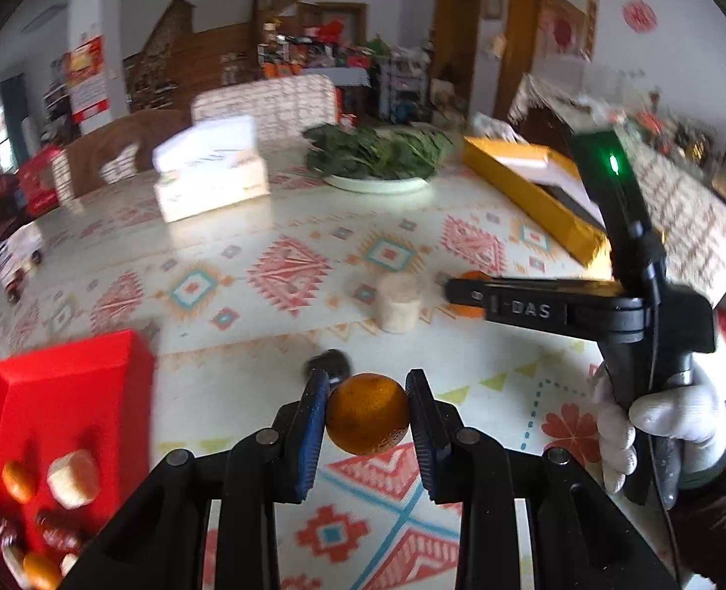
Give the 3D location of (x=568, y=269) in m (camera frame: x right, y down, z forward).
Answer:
(0.227, -0.029, 0.282)

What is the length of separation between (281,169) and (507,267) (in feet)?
1.178

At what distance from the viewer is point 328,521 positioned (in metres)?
0.127

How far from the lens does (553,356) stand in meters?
0.202

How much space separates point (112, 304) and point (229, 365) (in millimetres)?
168

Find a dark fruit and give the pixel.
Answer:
(330, 361)

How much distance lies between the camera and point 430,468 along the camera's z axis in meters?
0.071

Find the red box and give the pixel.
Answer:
(72, 386)

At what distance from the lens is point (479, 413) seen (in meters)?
0.173

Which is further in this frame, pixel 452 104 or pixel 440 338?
pixel 452 104

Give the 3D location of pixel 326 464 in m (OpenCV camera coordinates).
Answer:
(-0.021, 0.094, 0.151)

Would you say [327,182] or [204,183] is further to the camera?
[327,182]

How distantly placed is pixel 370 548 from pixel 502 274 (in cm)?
25.1

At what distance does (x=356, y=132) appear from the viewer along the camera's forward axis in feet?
1.259

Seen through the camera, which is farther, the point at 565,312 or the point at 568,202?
the point at 568,202

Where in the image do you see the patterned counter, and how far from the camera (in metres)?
(270,223), 0.322 metres

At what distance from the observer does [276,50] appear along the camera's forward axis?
191.4 centimetres

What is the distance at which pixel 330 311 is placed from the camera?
0.763 ft

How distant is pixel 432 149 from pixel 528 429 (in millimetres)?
362

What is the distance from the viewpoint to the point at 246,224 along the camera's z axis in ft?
1.056

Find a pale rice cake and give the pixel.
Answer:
(400, 302)
